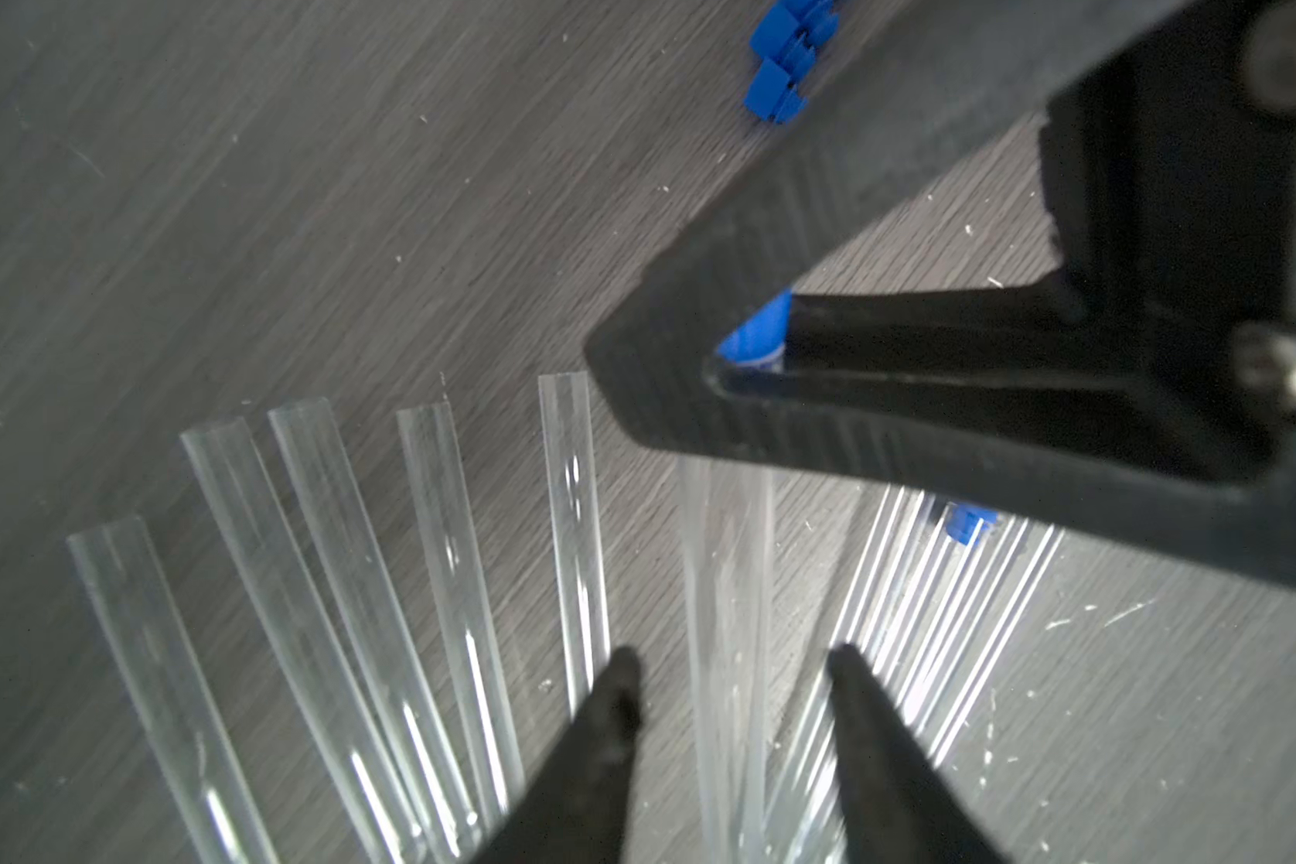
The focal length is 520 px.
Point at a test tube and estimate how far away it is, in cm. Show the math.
Position in the image: (306, 430)
Opposite edges: (350, 640), (405, 620)
Size in the image = sqrt((405 - 350)^2 + (640 - 620)^2) = 59 px
Physical size: about 1.9 cm
Distance = focal length * physical size / size in the image = 520 * 1.9 / 59 = 16.7 cm
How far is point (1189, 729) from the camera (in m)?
0.195
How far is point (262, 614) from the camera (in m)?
0.172
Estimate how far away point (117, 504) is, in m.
0.170
